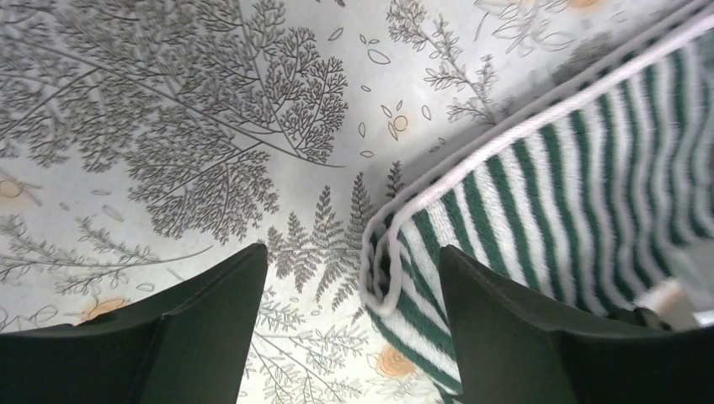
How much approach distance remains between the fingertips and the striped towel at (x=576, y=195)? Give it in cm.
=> 6
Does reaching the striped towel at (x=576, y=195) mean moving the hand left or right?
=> right
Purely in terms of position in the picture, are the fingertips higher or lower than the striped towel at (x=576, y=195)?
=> lower
